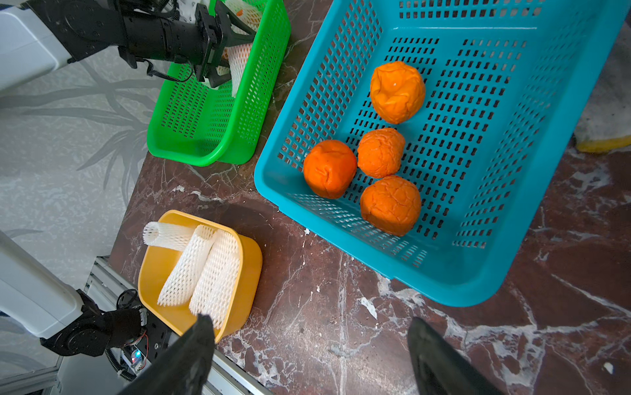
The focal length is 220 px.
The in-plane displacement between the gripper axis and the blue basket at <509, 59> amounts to 245mm to the right and 109mm up.
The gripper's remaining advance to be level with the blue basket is 254mm.
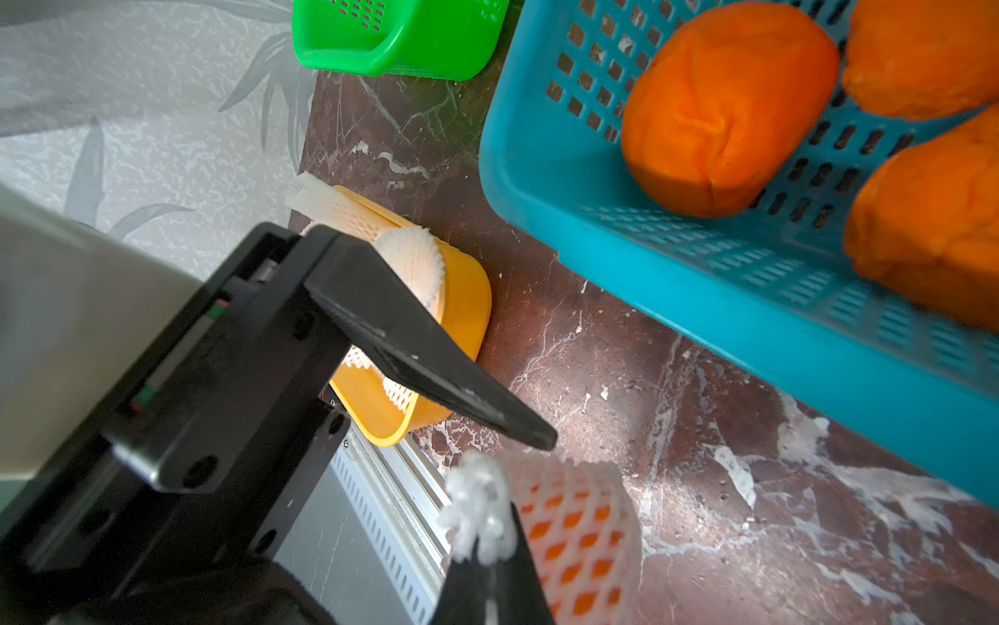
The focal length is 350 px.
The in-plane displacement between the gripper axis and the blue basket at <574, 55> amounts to 36mm to the right and 113mm up.
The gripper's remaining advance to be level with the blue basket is 119mm.
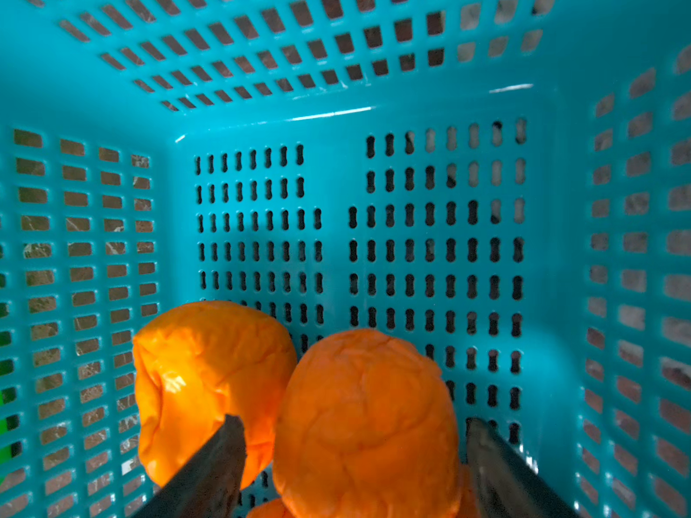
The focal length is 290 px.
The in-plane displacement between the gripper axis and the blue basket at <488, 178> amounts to 55mm to the right and 63mm up.
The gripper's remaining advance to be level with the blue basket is 61mm.
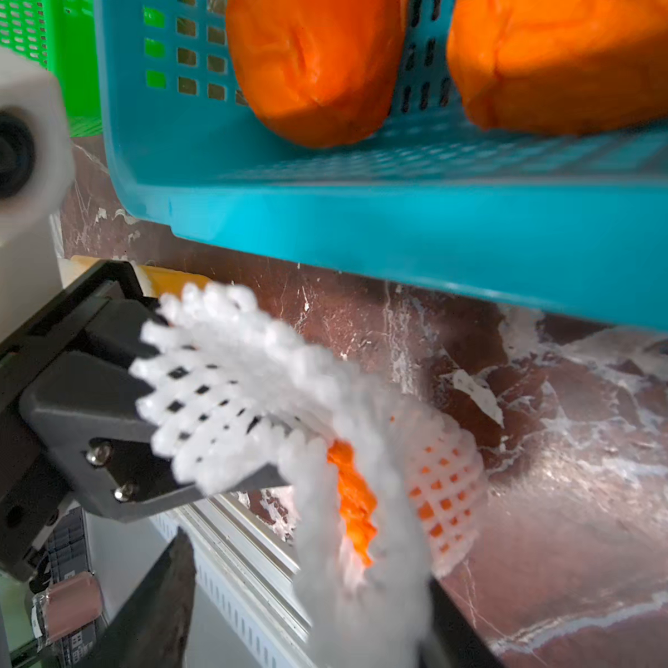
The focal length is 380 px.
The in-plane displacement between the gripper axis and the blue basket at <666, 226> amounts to 45mm to the right and 79mm up.
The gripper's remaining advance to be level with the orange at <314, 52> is 94mm.
